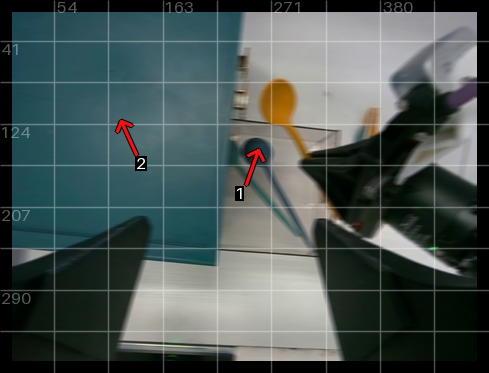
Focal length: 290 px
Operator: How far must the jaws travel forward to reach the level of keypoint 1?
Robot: 0.207 m
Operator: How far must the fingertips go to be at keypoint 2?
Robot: 0.163 m
